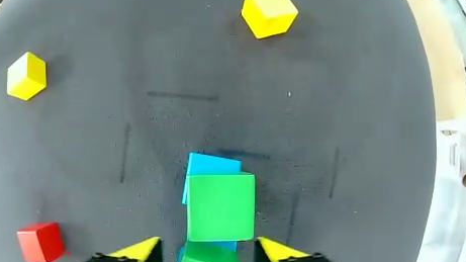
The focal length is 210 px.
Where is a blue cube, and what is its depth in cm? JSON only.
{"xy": [201, 163], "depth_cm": 11.5}
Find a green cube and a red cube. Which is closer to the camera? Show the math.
Green cube: at (219, 200), depth ≈ 8.9 cm
Red cube: at (41, 244), depth ≈ 11.7 cm
Compare the depths: 8.9 < 11.7
Answer: green cube
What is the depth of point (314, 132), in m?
0.146
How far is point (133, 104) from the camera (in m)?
0.144
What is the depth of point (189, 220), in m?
0.089
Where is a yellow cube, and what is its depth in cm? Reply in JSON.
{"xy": [268, 13], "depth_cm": 11.8}
